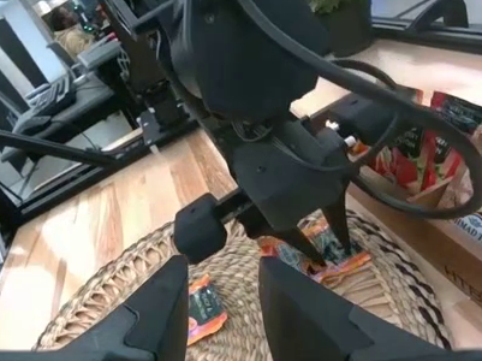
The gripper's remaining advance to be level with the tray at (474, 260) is 9.5 cm.
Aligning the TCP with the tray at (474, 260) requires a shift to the right.
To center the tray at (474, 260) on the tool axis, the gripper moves 14.8 cm right and 5.0 cm down.
